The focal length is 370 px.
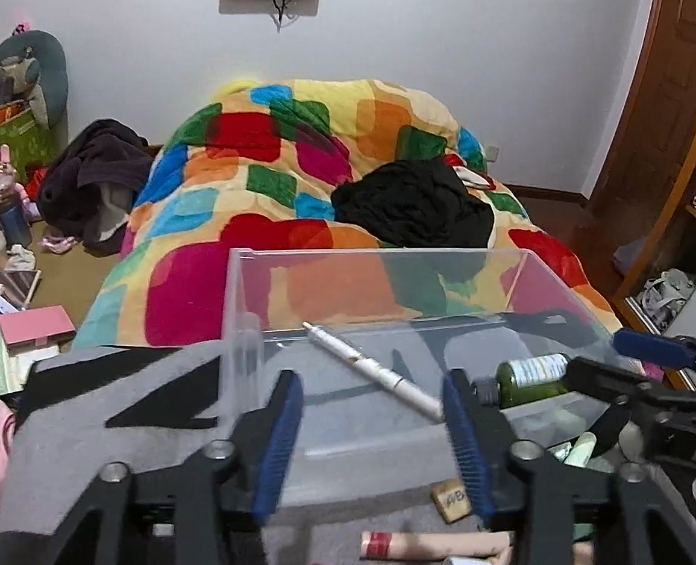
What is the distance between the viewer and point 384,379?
0.261 metres

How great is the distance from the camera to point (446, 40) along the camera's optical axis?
4.670ft

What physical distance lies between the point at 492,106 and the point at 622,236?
1144 millimetres

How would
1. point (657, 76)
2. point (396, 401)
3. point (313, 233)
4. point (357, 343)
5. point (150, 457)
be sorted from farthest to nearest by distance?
point (657, 76) → point (313, 233) → point (357, 343) → point (396, 401) → point (150, 457)

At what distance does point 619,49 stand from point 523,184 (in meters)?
1.148

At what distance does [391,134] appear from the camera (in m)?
0.820

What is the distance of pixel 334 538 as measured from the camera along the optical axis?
0.548ft

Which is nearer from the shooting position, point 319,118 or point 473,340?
point 473,340

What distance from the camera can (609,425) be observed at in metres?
0.235

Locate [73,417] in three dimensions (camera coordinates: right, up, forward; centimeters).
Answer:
(-19.5, -9.3, 19.5)

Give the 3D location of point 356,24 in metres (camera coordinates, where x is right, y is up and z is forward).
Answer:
(0.016, 1.119, 1.328)

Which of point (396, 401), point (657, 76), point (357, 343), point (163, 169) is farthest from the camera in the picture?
point (657, 76)

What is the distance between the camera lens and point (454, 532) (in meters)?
0.172

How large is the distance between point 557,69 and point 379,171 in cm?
163.2

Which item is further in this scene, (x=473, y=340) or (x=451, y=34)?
(x=451, y=34)

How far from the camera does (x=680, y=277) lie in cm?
112.7

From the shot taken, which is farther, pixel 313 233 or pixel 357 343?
pixel 313 233

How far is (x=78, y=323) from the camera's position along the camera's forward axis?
1.858 feet

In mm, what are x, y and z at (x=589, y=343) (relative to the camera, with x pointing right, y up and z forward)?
(182, -46, 234)

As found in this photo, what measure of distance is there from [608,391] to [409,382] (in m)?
0.147

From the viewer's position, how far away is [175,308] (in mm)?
385

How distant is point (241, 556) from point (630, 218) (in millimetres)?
2421

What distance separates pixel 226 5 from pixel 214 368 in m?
1.566
